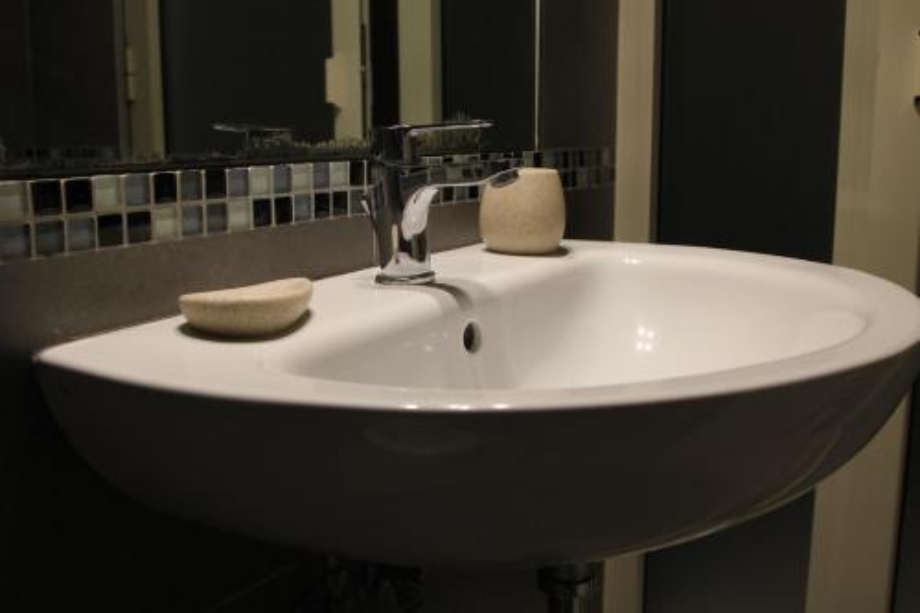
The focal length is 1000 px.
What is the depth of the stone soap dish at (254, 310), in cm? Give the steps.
Endpoints: (180, 312), (313, 292)
Real span: about 8.9 cm
Span in the image = sqrt((313 - 180)^2 + (312 - 292)^2) = 134 px
Distance from the camera = focal length * real span / span in the image = 1000 * 8.9 / 134 = 66.4 cm
